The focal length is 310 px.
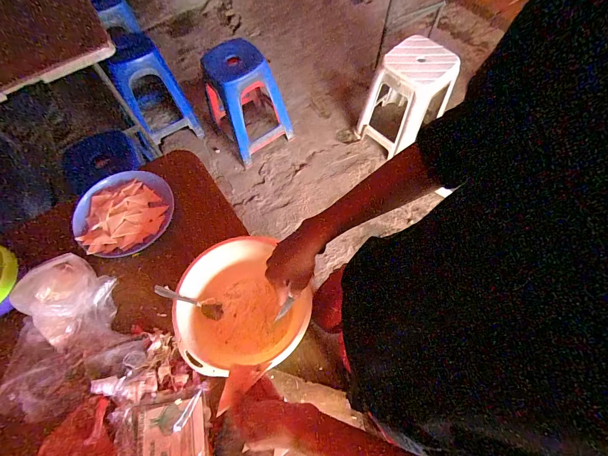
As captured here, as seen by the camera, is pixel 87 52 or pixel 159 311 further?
pixel 87 52

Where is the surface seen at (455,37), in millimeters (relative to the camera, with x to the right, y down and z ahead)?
(1049, -1320, 2162)

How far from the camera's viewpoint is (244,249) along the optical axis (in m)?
0.62

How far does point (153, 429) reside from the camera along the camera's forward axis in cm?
52.9

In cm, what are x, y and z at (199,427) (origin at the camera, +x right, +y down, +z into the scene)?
(-18.3, 35.1, 55.0)

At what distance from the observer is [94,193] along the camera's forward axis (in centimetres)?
74.4

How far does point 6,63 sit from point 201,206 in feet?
2.73

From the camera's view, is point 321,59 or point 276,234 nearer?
point 276,234

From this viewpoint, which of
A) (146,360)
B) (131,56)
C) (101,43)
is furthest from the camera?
(131,56)

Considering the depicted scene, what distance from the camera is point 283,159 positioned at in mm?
1726

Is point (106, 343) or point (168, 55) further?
point (168, 55)

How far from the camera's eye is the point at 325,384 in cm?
58.2

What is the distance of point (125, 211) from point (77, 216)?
100mm

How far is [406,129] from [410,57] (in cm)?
31.2

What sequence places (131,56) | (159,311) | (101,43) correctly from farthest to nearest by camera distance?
(131,56)
(101,43)
(159,311)

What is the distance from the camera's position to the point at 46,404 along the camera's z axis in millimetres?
552

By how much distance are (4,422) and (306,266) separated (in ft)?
1.91

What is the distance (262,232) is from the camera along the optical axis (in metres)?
1.55

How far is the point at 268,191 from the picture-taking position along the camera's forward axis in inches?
64.65

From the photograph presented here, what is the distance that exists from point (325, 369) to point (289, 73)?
2.01 metres

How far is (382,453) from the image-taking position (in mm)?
330

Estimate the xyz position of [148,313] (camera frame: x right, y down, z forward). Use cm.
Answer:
(-32.7, 17.9, 65.7)

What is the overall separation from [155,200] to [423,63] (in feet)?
4.09
